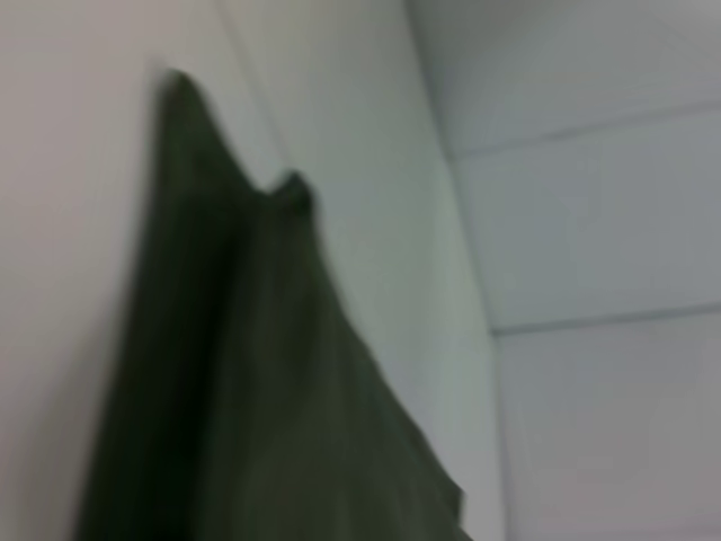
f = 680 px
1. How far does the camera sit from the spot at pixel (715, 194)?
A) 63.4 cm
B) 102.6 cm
B) 102.6 cm
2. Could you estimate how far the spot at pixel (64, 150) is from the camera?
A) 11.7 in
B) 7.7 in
B) 7.7 in
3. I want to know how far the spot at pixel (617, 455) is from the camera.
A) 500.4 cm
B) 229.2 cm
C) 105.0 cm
C) 105.0 cm
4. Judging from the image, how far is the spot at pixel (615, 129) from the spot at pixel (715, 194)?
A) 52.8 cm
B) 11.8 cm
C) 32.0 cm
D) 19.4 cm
D) 19.4 cm
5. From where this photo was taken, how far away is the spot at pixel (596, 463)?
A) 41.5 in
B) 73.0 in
A) 41.5 in
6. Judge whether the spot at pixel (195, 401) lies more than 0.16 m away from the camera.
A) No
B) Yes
B) Yes
